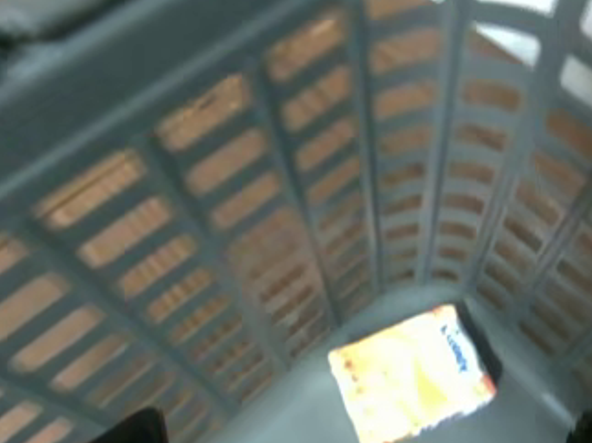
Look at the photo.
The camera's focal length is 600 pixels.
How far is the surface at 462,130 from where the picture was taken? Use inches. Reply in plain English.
From where the picture was taken, the surface at 462,130 is about 9.3 inches away.
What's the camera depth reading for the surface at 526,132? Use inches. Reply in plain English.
From the lens, the surface at 526,132 is about 8.5 inches away.
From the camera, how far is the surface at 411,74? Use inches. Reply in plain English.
Measured from the camera, the surface at 411,74 is 8.6 inches away.
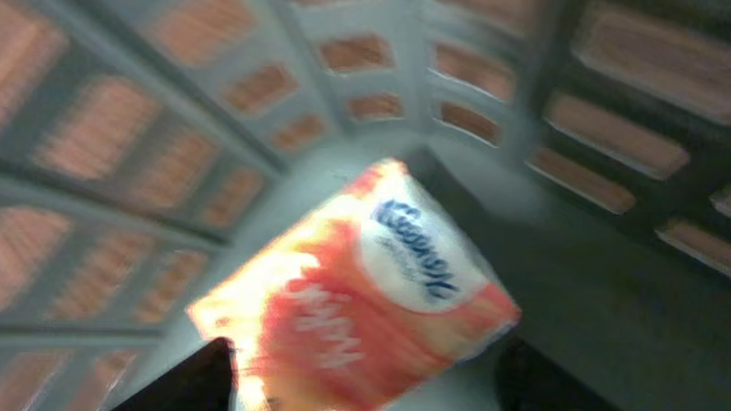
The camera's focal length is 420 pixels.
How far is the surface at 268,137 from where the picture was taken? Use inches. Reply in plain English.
From where the picture was taken, the surface at 268,137 is about 4.9 inches away.
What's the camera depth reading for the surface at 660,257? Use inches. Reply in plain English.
From the lens, the surface at 660,257 is about 4.3 inches away.
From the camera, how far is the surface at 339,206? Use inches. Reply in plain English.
Measured from the camera, the surface at 339,206 is 4.6 inches away.
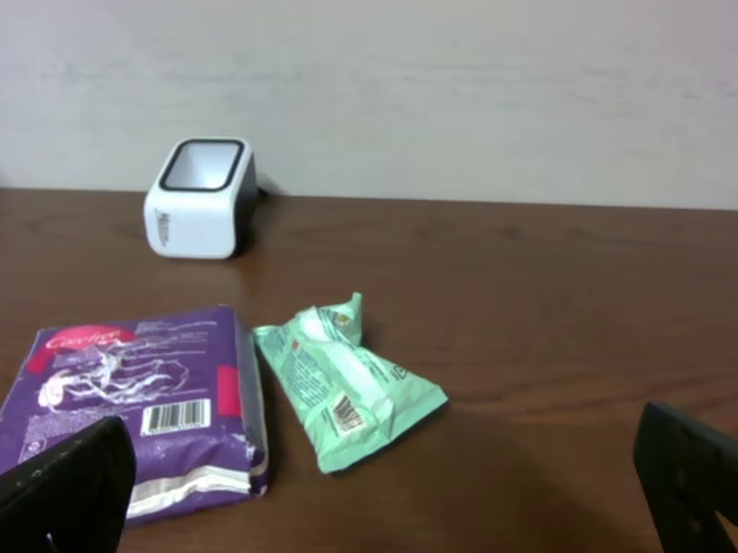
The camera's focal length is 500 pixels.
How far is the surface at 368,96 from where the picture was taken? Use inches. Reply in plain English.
From where the picture was taken, the surface at 368,96 is about 21.6 inches away.
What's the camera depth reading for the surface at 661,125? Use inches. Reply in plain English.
From the lens, the surface at 661,125 is about 20.9 inches away.
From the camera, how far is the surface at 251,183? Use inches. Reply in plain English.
Measured from the camera, the surface at 251,183 is 20.9 inches away.
